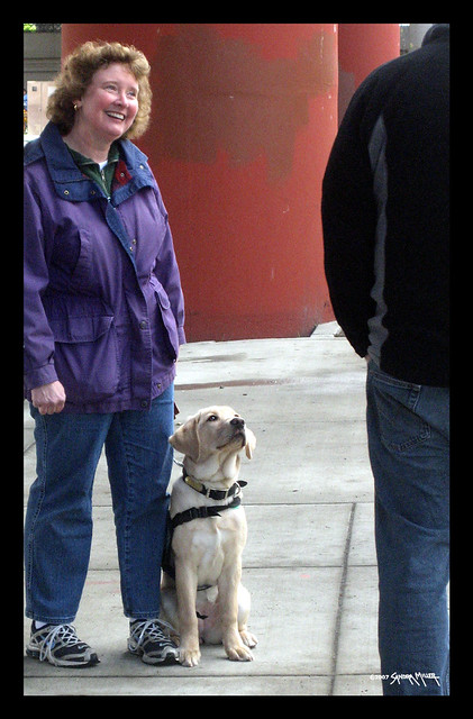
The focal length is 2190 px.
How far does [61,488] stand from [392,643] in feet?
6.85

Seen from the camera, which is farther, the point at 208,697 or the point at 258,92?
the point at 258,92

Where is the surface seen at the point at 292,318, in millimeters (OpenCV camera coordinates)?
(522, -381, 20389)

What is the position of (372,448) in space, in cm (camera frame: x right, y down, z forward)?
(34, 22, 546)

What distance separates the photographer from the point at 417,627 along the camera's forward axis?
5322 millimetres

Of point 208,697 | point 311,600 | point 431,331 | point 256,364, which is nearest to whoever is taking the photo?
point 431,331

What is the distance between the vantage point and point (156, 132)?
64.0ft

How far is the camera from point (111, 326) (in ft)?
23.5

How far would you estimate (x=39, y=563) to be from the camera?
7.32 metres

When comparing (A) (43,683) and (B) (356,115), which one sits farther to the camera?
(A) (43,683)

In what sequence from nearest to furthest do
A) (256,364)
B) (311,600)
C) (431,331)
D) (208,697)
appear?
(431,331) < (208,697) < (311,600) < (256,364)

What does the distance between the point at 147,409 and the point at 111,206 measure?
0.70m

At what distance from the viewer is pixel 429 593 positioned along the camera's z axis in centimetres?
532

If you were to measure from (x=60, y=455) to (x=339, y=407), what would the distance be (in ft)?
24.1

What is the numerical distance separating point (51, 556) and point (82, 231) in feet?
3.69

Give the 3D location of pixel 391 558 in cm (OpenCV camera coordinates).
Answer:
(38, 49, 538)

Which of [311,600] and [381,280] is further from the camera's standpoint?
[311,600]

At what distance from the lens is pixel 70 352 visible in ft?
23.2

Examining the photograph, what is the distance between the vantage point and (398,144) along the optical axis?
4974mm

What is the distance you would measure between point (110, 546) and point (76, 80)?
290 centimetres

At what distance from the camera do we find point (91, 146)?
7269 mm

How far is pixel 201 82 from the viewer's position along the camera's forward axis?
63.3ft

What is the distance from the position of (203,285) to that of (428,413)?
14723 millimetres
